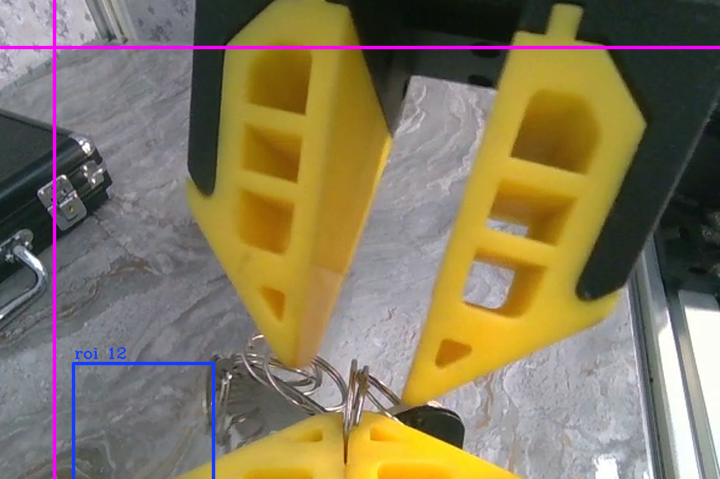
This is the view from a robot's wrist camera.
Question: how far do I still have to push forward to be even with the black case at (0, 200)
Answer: 255 millimetres

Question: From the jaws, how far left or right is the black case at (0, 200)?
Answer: left by 246 millimetres

